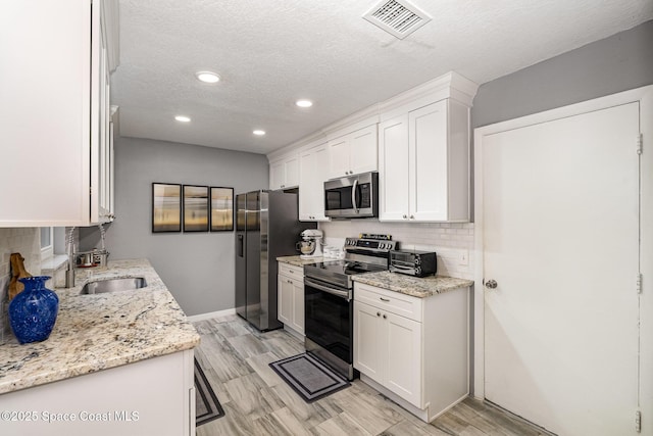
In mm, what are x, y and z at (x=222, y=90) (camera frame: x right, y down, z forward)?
(-844, -1039, 2494)

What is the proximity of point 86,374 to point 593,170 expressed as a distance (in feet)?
8.93

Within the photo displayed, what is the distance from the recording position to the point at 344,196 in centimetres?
324

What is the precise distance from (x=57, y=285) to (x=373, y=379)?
2508mm

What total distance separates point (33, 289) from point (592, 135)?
2.96 m

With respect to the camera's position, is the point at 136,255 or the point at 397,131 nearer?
the point at 397,131

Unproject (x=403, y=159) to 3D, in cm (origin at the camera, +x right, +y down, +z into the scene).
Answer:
(67, -50, 265)

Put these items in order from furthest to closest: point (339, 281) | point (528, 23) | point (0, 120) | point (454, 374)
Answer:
point (339, 281) > point (454, 374) > point (528, 23) > point (0, 120)

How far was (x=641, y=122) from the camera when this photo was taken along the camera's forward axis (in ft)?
5.58

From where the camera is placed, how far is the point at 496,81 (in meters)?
2.33

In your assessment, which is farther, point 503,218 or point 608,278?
point 503,218

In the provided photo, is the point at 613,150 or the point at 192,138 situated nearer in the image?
the point at 613,150

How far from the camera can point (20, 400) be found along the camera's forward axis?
972mm

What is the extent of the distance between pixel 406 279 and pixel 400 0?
75.4 inches

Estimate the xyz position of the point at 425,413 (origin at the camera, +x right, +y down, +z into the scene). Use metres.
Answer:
(0.71, 1.39, 2.18)

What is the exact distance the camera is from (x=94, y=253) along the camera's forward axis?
328 cm

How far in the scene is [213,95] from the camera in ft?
8.52

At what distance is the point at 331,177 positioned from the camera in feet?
11.4

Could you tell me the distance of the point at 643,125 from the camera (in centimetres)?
170

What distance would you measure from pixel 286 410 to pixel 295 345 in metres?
1.17

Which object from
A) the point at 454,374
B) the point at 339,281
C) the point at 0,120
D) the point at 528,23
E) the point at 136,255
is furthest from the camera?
the point at 136,255

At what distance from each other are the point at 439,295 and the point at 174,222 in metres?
3.53

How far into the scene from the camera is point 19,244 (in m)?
1.48
